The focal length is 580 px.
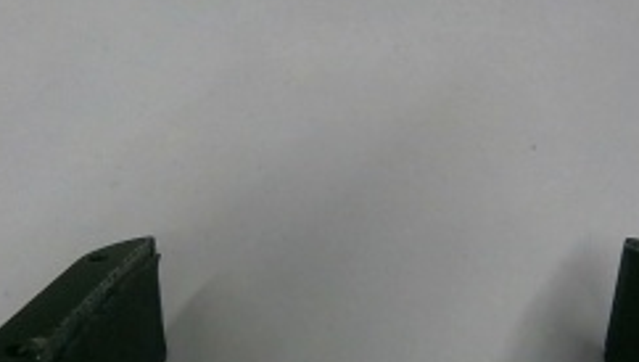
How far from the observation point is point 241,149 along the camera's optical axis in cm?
13.7

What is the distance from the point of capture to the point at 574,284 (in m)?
0.121

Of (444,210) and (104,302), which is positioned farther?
(444,210)

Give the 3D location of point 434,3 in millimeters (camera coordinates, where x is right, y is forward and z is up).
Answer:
(31, 157, 47)

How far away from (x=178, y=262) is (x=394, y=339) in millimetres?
50

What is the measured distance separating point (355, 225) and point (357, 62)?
46 millimetres

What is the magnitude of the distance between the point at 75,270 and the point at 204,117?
65 mm

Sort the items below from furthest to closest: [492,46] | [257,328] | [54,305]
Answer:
[492,46]
[257,328]
[54,305]

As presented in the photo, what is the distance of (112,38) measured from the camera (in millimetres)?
154

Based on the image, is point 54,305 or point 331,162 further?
point 331,162

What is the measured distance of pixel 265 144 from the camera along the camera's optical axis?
0.138m

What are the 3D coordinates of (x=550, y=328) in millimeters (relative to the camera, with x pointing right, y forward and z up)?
(49, 117, -31)

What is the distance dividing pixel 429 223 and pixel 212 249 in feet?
0.158

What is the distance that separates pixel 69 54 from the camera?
15.1 centimetres

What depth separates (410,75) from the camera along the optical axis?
5.77 inches

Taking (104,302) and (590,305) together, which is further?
(590,305)

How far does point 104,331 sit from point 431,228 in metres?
0.075

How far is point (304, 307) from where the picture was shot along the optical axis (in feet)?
0.391

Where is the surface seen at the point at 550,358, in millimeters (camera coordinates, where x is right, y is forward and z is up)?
(48, 114, -36)

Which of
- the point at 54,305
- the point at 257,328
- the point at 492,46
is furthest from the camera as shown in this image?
the point at 492,46

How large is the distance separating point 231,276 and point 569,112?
0.089 meters

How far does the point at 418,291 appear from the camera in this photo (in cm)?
12.0

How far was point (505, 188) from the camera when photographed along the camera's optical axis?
0.130 meters
